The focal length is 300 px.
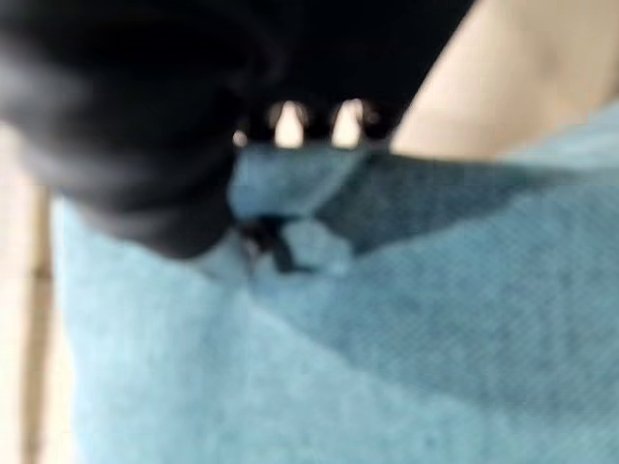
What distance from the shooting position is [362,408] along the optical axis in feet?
0.30

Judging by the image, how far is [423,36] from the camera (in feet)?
0.20

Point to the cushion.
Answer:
[434,319]

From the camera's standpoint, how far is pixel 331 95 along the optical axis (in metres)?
0.07

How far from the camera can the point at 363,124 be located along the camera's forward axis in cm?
9.3

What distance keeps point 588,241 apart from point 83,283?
153mm

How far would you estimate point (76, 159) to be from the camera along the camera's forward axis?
0.05 meters

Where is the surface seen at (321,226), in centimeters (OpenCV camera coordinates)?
(0.8, -0.6, 9.4)

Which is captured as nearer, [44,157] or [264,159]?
[44,157]

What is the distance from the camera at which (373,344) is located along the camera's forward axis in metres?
0.09

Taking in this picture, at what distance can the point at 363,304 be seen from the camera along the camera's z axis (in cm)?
8.8

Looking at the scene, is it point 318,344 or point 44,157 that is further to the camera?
point 318,344

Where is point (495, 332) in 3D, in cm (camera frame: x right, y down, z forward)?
(5.4, 2.3, 8.2)

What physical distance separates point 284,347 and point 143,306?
0.05 m

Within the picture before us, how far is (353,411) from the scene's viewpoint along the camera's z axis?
9.2 cm

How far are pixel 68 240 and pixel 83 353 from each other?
0.04 metres

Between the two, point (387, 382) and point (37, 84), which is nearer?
point (37, 84)
